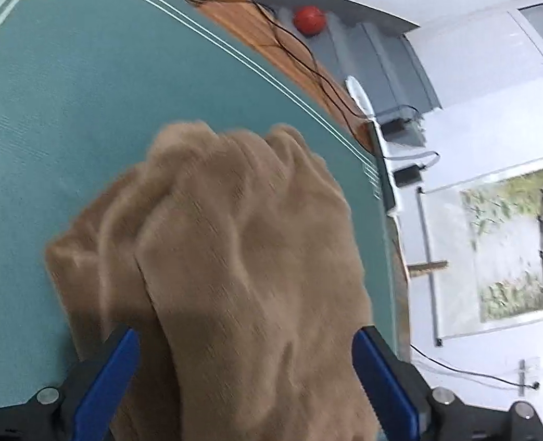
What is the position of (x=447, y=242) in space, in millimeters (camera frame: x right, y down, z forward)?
(864, 94, 1390)

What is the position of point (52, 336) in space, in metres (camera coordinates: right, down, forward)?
(-0.125, 0.065, 0.143)

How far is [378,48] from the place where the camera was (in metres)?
1.731

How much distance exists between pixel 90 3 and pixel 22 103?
0.141 m

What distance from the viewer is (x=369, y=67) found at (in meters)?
1.680

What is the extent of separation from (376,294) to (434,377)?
1096mm

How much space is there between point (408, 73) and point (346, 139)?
62.93 inches

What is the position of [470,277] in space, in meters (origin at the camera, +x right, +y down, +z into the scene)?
(0.942, 0.246, 1.269)

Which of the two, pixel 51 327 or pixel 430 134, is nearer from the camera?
pixel 51 327

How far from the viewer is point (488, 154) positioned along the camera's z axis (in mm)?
1336

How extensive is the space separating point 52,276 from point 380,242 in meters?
0.576

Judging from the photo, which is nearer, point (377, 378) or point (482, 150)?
point (377, 378)

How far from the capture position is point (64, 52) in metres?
0.189

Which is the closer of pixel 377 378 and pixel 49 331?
pixel 377 378

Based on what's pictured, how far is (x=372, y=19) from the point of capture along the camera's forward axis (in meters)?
1.771

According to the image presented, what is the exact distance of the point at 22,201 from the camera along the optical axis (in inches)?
5.83

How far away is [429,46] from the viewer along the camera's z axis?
68.31 inches

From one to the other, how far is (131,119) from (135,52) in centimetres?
7.8

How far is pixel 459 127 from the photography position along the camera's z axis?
1.482 meters

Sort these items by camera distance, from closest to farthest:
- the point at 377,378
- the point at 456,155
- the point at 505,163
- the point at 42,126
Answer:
1. the point at 377,378
2. the point at 42,126
3. the point at 505,163
4. the point at 456,155

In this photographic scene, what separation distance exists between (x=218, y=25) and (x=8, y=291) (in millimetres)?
395

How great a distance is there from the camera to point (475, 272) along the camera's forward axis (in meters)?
1.261

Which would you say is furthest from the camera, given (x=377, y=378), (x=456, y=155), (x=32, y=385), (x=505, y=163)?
(x=456, y=155)
